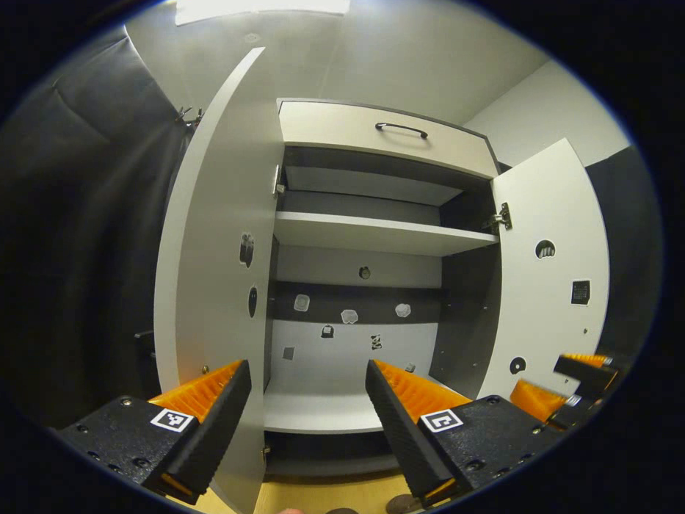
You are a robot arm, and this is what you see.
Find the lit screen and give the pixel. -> I can't tell, because I don't see any lit screen.
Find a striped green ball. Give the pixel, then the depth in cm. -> There isn't a striped green ball in this view.
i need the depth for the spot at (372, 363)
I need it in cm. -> 13.6 cm
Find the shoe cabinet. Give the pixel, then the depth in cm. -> (387, 234), 42.3 cm
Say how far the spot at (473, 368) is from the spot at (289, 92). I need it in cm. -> 197.9 cm
